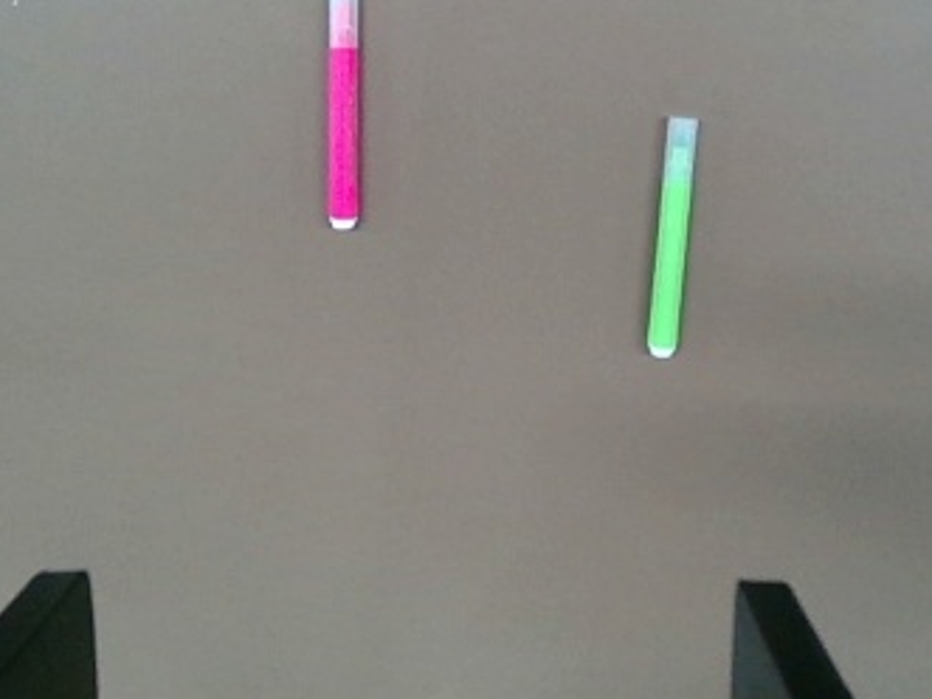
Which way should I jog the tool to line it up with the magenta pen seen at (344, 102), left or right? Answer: Easy: left.
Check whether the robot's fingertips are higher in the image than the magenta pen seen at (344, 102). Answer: No.
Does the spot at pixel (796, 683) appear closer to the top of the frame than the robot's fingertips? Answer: No.
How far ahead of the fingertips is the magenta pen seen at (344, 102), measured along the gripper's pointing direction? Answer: 17.1 in ahead.
